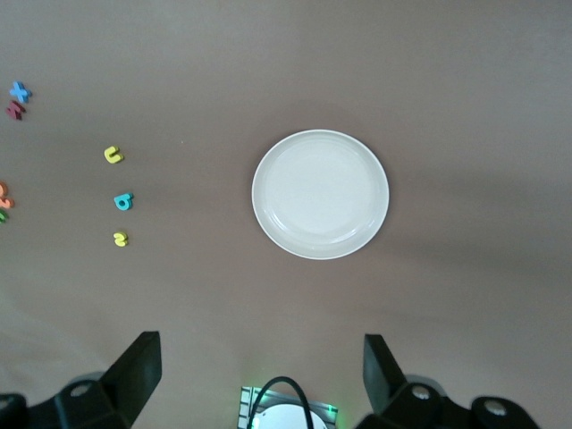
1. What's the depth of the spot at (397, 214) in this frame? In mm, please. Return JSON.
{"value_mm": 517}
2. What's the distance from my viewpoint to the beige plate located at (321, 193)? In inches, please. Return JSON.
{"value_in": 20.5}
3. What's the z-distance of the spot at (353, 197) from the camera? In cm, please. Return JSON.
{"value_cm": 51.5}
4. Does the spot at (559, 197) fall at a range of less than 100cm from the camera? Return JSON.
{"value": true}
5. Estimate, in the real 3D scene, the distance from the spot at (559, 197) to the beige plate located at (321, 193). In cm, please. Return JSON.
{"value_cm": 32.7}
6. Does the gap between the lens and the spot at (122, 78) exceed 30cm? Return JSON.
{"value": true}
